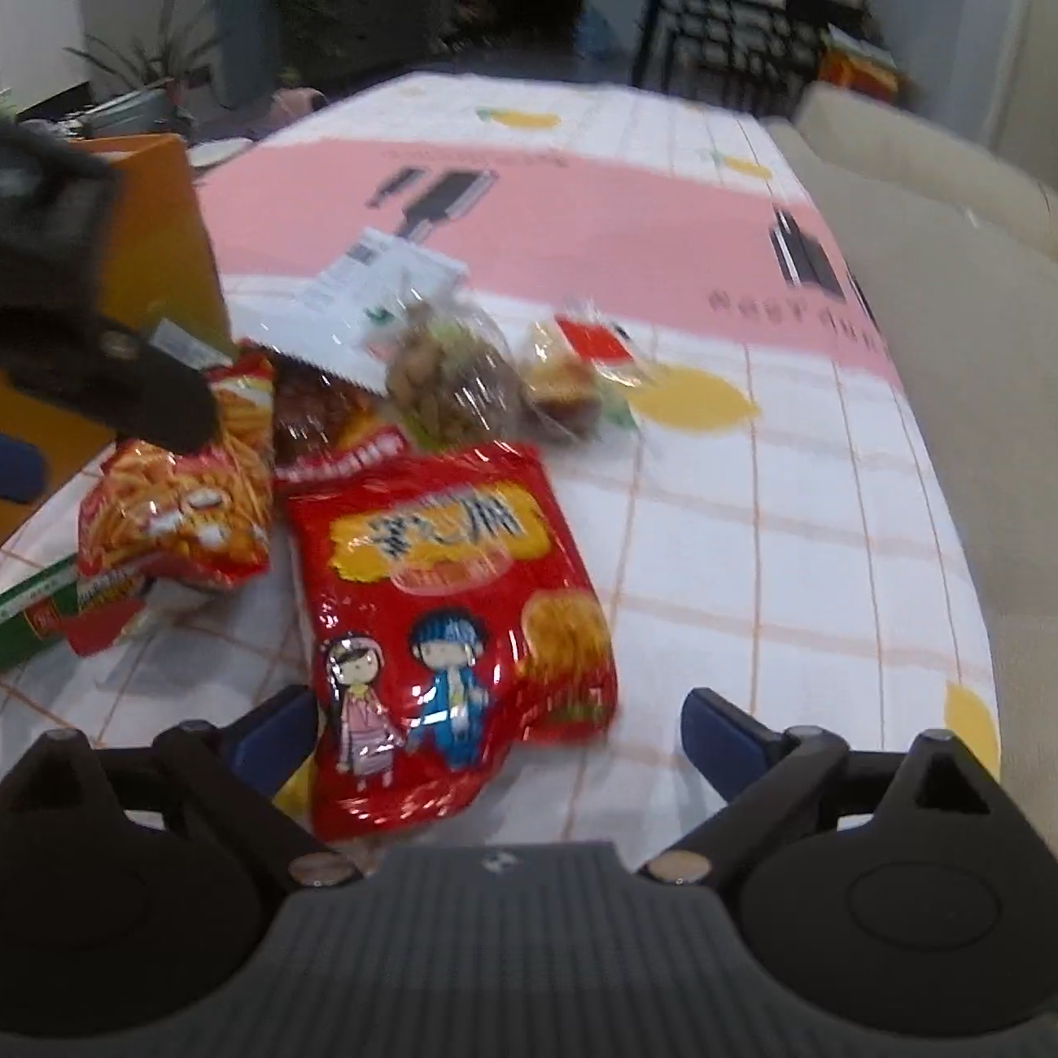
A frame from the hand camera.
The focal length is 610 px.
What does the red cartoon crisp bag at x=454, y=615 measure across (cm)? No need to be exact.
Around 7 cm
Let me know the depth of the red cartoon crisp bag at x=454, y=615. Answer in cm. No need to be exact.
Around 14 cm
